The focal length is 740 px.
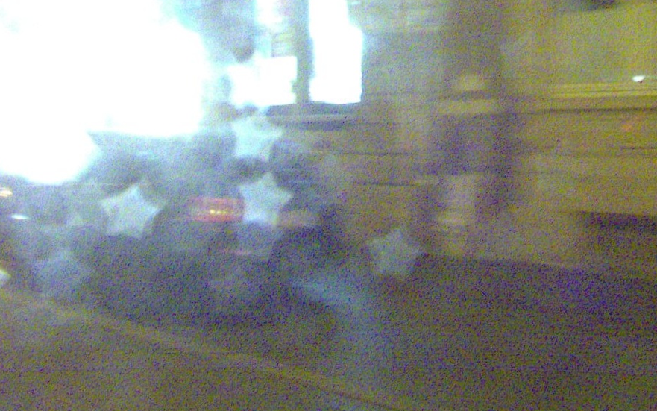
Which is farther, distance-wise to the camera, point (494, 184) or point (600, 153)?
point (494, 184)

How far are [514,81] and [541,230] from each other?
1541mm

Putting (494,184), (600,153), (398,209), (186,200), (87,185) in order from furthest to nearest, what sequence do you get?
(398,209) → (494,184) → (600,153) → (87,185) → (186,200)

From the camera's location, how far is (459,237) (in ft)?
26.4

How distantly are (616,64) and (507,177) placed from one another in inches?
61.3

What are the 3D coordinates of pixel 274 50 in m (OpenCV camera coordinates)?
(-0.76, -2.12, 10.25)

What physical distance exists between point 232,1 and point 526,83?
451cm

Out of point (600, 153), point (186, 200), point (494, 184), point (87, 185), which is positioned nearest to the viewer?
point (186, 200)

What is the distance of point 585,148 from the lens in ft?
24.6

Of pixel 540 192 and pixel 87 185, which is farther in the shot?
pixel 540 192

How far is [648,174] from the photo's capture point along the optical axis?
7.15 meters

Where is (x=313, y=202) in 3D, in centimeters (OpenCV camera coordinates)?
(-13, -3, 619)

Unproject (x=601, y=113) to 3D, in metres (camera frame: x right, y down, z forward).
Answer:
(2.69, -0.89, 7.42)

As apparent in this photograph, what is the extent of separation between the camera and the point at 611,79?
7.57 meters

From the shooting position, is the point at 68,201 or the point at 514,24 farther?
the point at 514,24

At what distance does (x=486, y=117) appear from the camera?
26.7 feet

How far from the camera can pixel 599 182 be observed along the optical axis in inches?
291

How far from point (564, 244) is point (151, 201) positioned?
425cm

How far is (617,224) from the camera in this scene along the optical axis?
293 inches

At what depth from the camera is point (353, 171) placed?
359 inches

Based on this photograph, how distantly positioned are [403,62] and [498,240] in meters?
2.25

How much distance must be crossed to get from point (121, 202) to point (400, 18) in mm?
2882

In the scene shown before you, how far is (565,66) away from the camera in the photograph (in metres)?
7.86
